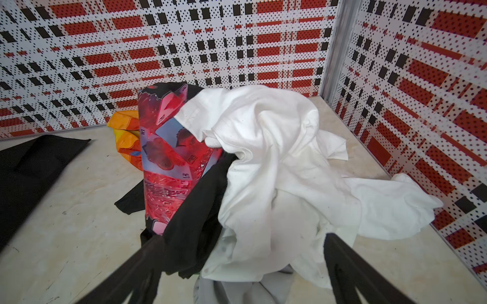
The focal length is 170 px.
* **the white cloth at (290,201) left/right of gripper:** right
* **fingertip plane to the white cloth at (290,201) (cm):** 12
